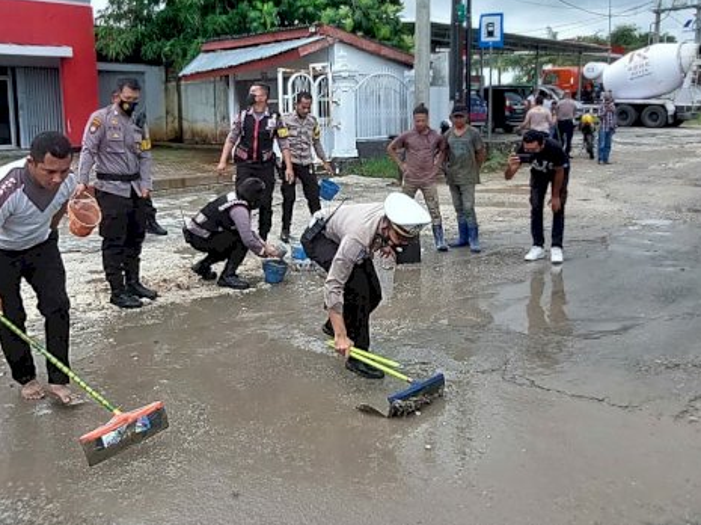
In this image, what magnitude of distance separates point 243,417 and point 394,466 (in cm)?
91

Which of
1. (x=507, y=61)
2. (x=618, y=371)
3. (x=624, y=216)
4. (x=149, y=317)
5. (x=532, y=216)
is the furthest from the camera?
(x=507, y=61)

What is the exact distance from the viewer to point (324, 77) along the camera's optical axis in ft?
47.6

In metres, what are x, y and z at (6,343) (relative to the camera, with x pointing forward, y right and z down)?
(3.91, -1.85, 0.43)

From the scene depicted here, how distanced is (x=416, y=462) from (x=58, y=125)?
1696cm

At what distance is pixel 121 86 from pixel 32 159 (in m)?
2.25

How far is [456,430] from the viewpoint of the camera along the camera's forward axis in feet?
12.3

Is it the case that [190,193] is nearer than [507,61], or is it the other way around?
[190,193]

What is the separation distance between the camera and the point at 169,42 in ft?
58.8

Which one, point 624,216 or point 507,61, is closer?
point 624,216

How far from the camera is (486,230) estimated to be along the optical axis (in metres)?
9.18

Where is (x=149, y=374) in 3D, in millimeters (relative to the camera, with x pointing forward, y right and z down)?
(4440, -1210, 671)

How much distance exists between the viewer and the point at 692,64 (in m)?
27.9

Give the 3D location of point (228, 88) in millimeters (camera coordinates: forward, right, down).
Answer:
(18167, -3101, -4415)

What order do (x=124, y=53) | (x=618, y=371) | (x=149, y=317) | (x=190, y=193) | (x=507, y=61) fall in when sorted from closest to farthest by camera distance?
(x=618, y=371) → (x=149, y=317) → (x=190, y=193) → (x=124, y=53) → (x=507, y=61)

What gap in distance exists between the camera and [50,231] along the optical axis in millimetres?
3923

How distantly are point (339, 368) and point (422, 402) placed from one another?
719 mm

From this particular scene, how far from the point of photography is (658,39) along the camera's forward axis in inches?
1483

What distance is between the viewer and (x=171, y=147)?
64.5 feet

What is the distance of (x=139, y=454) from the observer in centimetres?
346

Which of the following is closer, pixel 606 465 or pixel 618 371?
pixel 606 465

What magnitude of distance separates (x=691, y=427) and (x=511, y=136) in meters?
18.9

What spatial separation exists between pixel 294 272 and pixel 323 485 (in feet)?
12.5
